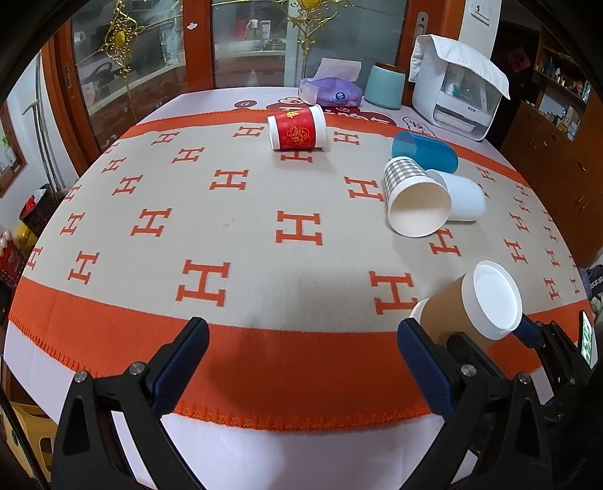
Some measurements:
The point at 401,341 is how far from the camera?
That's 10.4 cm.
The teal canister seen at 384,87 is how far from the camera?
That's 48.5 cm.
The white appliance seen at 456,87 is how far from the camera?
That's 40.2 cm.
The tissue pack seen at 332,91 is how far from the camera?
That's 44.5 cm.
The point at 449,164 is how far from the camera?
That's 29.5 cm.
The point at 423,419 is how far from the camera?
That's 13.1 cm.
